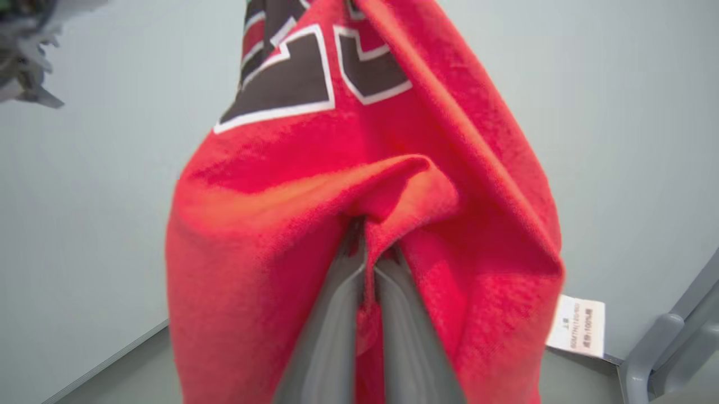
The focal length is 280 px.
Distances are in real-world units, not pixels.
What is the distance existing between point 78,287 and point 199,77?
0.442 metres

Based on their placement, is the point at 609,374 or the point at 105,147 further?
the point at 609,374

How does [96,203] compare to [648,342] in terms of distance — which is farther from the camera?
[648,342]

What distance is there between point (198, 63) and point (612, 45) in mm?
723

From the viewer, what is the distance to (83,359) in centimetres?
49.7

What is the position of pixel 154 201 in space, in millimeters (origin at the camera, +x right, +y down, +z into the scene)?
(-402, 2, 535)

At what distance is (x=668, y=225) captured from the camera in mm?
463

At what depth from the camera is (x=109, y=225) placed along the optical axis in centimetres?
48.0

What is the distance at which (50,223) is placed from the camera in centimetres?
41.1

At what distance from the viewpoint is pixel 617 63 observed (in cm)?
42.4

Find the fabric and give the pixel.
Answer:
(314, 213)

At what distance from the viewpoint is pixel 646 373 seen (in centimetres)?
53.9

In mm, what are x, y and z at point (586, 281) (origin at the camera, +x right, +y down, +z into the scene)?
(477, 171, 564)

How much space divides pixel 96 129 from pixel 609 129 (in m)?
0.861

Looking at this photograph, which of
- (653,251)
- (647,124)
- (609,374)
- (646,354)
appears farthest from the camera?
(609,374)

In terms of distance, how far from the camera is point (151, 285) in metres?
0.578

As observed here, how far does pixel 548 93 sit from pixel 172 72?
0.683 m

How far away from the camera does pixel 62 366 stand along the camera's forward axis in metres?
0.470
